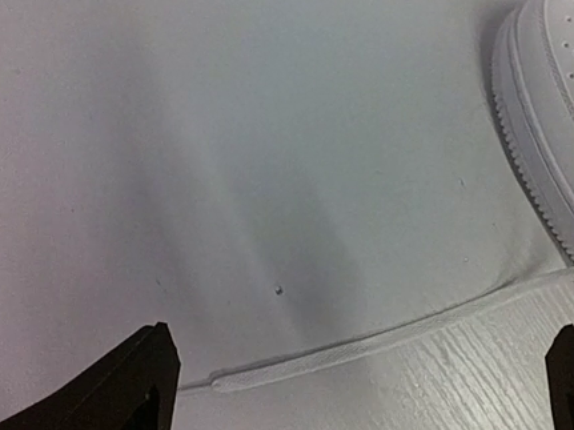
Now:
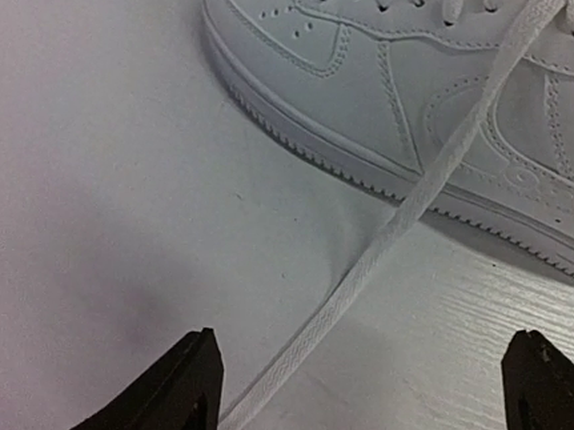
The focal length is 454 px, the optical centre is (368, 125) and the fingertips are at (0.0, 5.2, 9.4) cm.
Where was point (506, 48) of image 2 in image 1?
out of view
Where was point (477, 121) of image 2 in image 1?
out of view
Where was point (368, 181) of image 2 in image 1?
[563, 235]
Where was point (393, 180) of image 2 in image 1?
out of view
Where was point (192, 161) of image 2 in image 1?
[438, 133]
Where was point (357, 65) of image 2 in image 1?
out of view
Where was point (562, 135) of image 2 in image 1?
out of view
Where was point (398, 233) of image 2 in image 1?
[558, 281]
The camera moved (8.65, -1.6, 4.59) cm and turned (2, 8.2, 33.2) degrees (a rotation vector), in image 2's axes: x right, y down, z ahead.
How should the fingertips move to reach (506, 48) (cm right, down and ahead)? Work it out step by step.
In image 1: out of view, so can't triangulate
Depth by eye ≈ 11.9 cm
Right of the camera ≈ 3.8 cm
Down from the camera ≈ -2.1 cm
From the fingertips = (right, down, depth) − fingertips = (3.8, -2.1, 11.9) − (0.0, 5.2, 9.4) = (3.8, -7.3, 2.5) cm
Would closing now pinch that exact spot? no
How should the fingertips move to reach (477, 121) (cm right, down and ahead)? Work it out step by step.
In image 1: out of view, so can't triangulate
Depth by eye ≈ 13.1 cm
Right of the camera = (x − centre x) × depth ÷ focal length = (477 − 368) × 13.1 ÷ 454 = 3.1 cm
Down from the camera = (y − centre y) × depth ÷ focal length = (121 − 125) × 13.1 ÷ 454 = -0.1 cm
From the fingertips = (right, down, depth) − fingertips = (3.1, -0.1, 13.1) − (0.0, 5.2, 9.4) = (3.1, -5.3, 3.7) cm
Would closing now pinch that exact spot? no
